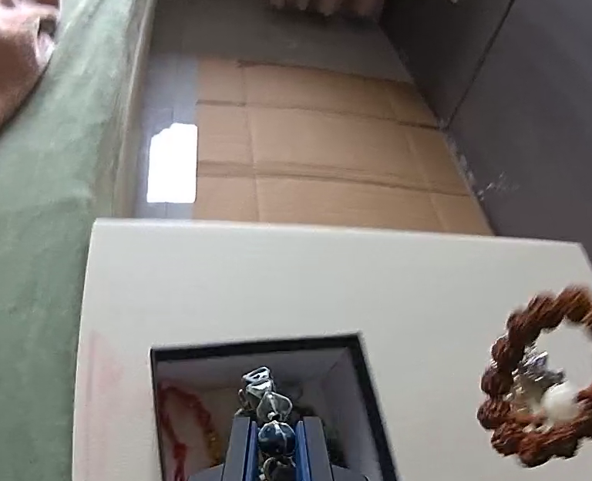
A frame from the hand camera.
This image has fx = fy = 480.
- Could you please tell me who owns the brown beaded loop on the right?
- I'm sorry, but the photo can't show who owns it.
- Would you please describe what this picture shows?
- A gripper holds a dark, shiny bead with silvery pieces over an open black-rimmed box on a white surface, with a brown beaded loop to the right, flat cardboard on the floor beyond and green fabric on the left.
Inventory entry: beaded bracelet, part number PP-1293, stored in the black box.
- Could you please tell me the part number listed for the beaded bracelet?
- The part number listed is PP-1293.
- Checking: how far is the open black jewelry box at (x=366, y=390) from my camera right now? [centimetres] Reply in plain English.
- That's 21.9 cm.
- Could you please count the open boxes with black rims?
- There is one open box with a black rim.
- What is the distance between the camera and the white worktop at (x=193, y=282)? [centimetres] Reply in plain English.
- The camera is 29.5 cm from the white worktop at (x=193, y=282).
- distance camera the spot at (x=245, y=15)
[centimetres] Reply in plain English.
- Close to 150.8 cm.
